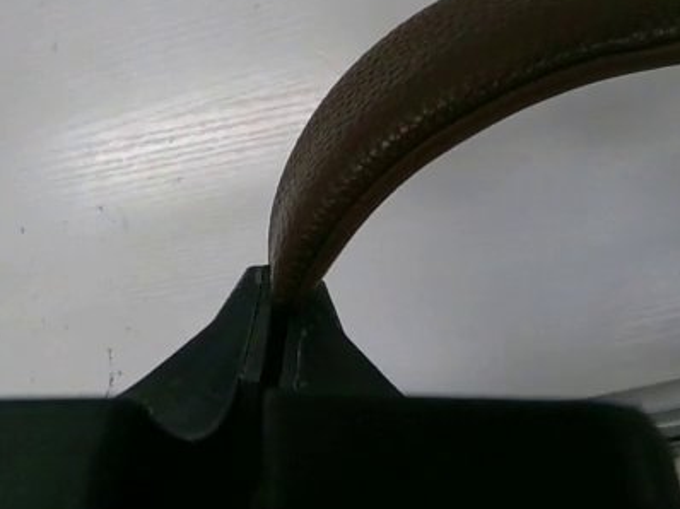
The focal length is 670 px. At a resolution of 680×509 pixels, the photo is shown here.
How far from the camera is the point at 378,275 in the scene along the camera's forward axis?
38.9 cm

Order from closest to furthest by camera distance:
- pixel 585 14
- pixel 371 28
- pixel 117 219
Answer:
pixel 585 14 → pixel 371 28 → pixel 117 219

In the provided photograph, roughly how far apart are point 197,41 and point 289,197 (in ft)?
0.942

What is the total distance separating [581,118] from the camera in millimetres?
368

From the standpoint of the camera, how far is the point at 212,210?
1.268 feet

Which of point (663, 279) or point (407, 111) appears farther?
point (663, 279)

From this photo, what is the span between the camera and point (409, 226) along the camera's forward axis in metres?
0.383

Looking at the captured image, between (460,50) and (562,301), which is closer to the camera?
(460,50)

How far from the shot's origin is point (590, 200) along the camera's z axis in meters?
0.376

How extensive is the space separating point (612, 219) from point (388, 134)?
1.027 feet

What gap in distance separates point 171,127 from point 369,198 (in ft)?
0.982

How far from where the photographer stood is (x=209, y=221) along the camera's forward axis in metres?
0.388

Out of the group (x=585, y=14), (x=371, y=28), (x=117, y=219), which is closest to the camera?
(x=585, y=14)

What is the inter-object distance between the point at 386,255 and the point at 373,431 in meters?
0.354

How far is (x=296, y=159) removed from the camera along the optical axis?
11.8 cm

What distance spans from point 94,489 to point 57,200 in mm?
386

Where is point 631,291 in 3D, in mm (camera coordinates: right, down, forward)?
(164, 20, 385)

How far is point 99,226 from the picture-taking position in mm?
391

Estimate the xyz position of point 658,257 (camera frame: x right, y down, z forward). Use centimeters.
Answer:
(17.8, 0.1, 38.0)

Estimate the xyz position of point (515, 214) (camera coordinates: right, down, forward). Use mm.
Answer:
(98, -23, 379)

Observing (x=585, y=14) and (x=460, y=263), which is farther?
(x=460, y=263)

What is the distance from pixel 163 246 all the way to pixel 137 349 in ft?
0.215

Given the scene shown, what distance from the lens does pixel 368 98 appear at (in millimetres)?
104
